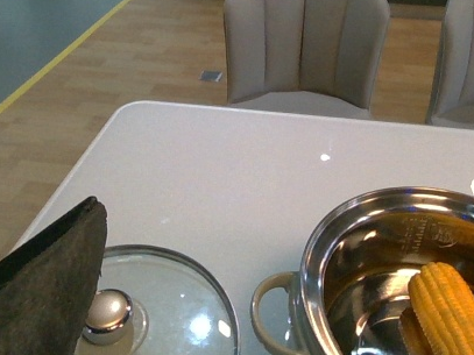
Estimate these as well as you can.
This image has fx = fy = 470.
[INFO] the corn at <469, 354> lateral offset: 14.4 cm right.
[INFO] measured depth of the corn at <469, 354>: 32.3 cm.
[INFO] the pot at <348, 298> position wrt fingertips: 8.0 cm right, 28.5 cm down, 20.8 cm forward.
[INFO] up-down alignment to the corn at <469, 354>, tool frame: 23.5 cm down.
